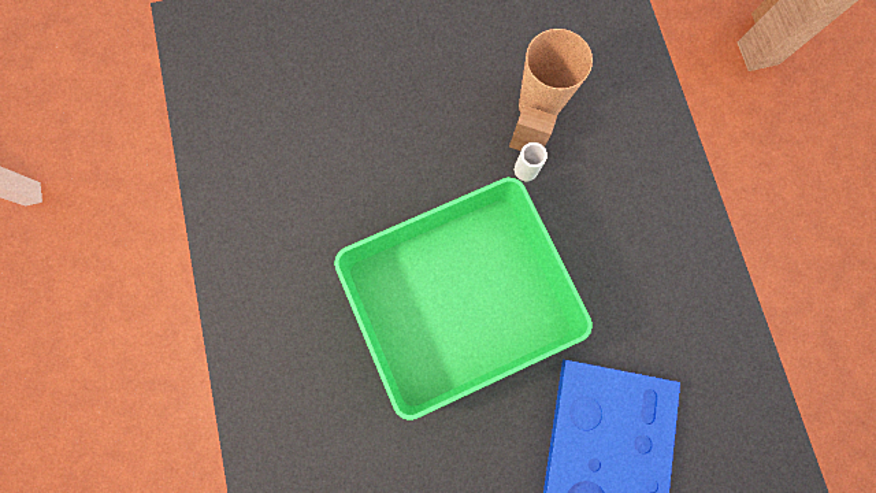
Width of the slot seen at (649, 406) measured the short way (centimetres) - 1.9 centimeters
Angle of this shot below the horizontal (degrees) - 79 degrees
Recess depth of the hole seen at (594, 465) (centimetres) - 0.5 centimeters
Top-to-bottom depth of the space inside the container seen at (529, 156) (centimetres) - 5.3 centimeters
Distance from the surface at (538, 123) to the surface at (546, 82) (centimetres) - 12.2 centimeters
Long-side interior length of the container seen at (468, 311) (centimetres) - 25.1 centimeters
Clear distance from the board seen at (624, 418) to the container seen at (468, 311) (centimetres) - 2.2 centimeters
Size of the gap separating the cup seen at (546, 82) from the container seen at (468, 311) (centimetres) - 11.7 centimeters
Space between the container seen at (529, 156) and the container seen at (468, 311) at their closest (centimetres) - 3.6 centimeters
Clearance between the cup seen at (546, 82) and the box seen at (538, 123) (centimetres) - 1.3 centimeters
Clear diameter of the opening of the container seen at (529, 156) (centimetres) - 2.9 centimeters
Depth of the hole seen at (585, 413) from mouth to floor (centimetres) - 0.4 centimeters
